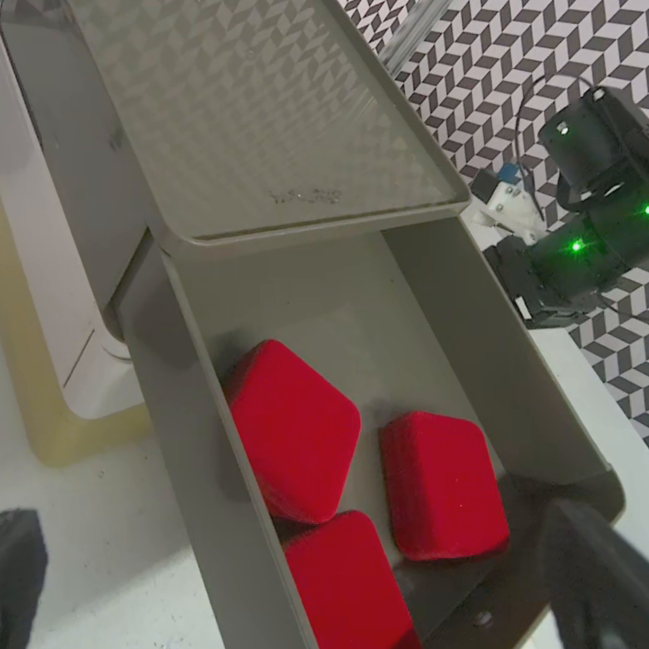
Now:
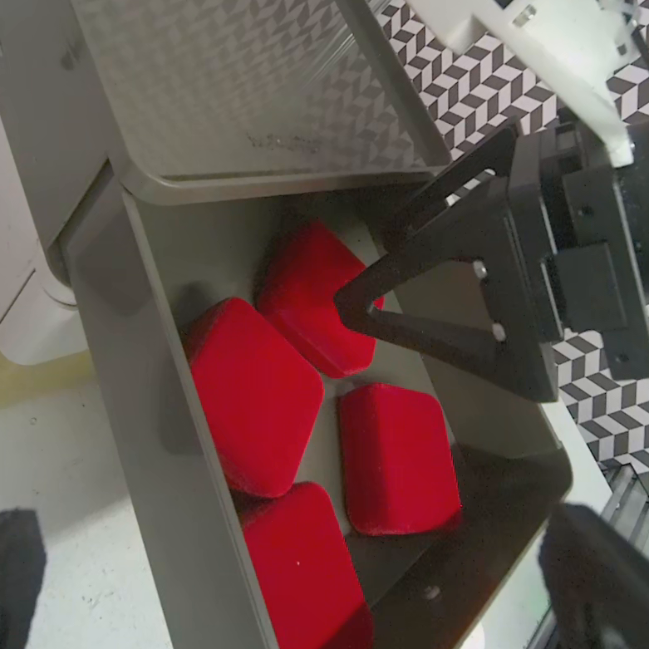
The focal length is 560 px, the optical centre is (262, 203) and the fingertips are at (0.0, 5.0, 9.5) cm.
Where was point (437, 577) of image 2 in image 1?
[489, 604]
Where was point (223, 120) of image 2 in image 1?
[249, 183]
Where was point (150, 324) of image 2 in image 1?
[197, 371]
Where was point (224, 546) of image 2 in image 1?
[269, 567]
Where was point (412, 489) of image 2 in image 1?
[457, 513]
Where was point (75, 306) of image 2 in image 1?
[130, 359]
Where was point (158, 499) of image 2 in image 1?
[209, 531]
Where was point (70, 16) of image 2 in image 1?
[108, 103]
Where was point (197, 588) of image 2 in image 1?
[246, 607]
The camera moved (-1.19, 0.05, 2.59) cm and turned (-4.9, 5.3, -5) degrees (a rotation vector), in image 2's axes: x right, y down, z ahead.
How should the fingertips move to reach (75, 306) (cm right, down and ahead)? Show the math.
Same point in image 1: (130, 359)
Lens distortion: small
Corrected for the turn = (130, 359) rotated by (4.9, -5.3, 5) degrees = (66, 298)
Shift in x = 66 - 75 = -9 px, too small to triangulate
Depth by eye ≈ 22.1 cm
Right of the camera ≈ -7.5 cm
Down from the camera ≈ 3.8 cm
Offset = (right, down, depth) - fingertips = (-7.5, 3.8, 22.1) - (0.0, 5.0, 9.5) = (-7.5, -1.2, 12.6) cm
Between the fingers? no
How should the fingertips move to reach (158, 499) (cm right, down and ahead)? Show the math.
Same point in image 1: (209, 531)
Lens distortion: small, but non-square pixels can throw off triangulation
Depth by eye ≈ 17.4 cm
Right of the camera ≈ -3.3 cm
Down from the camera ≈ 8.6 cm
Offset = (right, down, depth) - fingertips = (-3.3, 8.6, 17.4) - (0.0, 5.0, 9.5) = (-3.3, 3.6, 7.9) cm
Between the fingers? no
